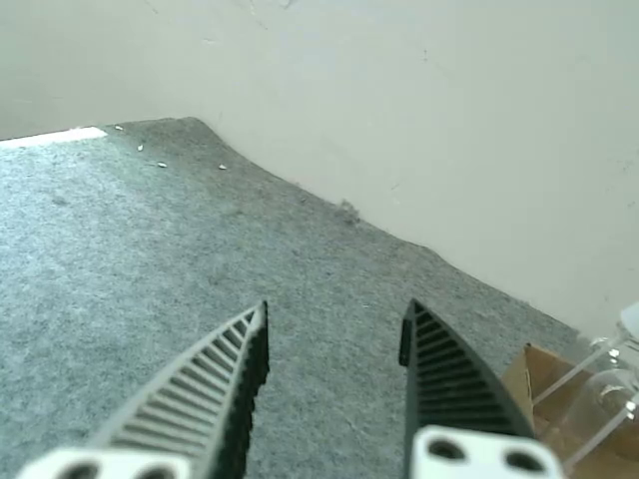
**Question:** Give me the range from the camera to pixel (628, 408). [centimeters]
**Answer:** It's 21.3 cm away.

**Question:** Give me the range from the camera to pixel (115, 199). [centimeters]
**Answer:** It's 40.2 cm away.

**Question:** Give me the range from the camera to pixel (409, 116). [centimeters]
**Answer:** It's 45.1 cm away.

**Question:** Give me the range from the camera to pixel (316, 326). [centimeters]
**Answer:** It's 33.3 cm away.

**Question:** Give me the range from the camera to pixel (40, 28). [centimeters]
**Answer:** It's 65.5 cm away.

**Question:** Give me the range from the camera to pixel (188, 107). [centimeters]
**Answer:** It's 57.7 cm away.

